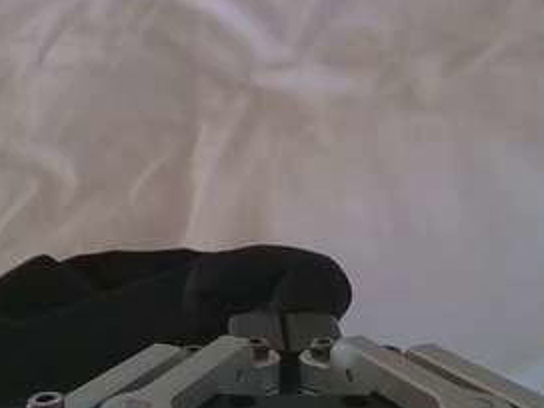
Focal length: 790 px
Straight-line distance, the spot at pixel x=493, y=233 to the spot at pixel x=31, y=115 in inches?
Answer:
Roughly 17.2 in
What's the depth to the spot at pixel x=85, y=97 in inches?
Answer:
Roughly 23.9 in
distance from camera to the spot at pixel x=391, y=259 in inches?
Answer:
Roughly 12.8 in
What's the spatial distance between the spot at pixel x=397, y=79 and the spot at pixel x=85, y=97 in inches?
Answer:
Roughly 11.0 in
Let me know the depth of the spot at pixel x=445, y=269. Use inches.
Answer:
Roughly 12.0 in
